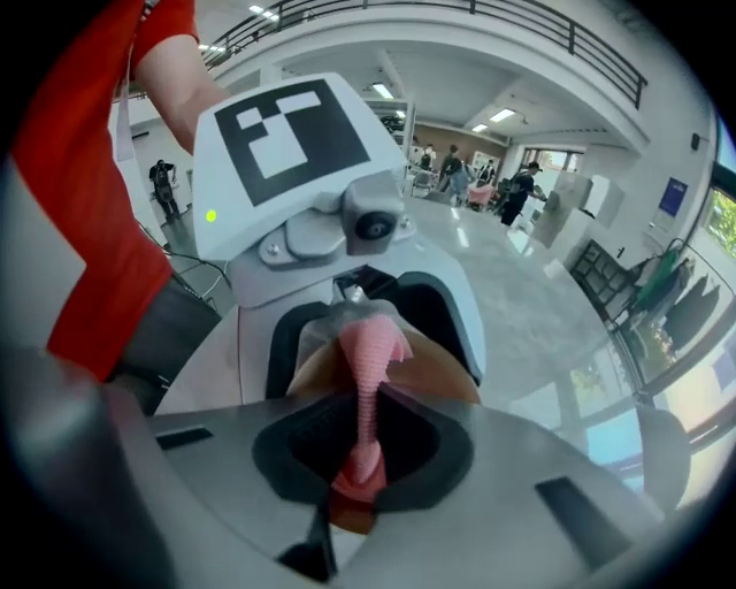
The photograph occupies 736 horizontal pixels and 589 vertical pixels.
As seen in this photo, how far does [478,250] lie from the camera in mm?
364

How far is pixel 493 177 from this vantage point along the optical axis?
15.259ft

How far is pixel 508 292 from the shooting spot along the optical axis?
0.890 feet

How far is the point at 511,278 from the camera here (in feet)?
0.986

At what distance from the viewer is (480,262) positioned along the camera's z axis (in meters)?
0.328

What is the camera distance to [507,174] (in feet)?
14.451

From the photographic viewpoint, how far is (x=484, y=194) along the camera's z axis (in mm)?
4594

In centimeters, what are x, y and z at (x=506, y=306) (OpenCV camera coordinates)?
(22.6, 1.8, 24.9)

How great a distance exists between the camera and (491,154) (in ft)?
14.565

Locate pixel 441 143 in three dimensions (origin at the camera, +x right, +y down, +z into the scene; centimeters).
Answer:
(224.9, -501.9, 435.3)

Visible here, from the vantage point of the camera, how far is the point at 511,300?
258 millimetres

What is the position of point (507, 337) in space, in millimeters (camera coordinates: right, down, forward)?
(197, 60, 211)
